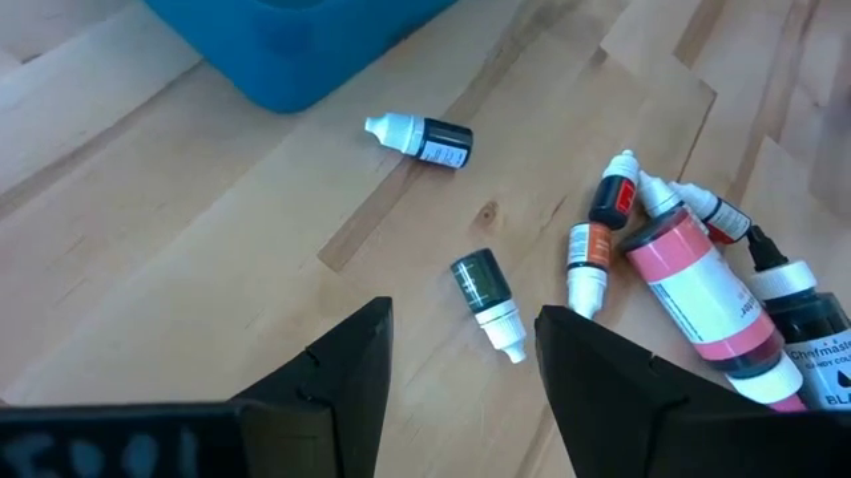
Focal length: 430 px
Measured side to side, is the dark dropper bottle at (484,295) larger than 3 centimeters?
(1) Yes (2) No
(2) No
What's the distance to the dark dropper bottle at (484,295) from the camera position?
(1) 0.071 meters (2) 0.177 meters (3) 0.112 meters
(2) 0.177 meters
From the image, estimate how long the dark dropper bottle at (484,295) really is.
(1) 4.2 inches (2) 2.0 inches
(2) 2.0 inches
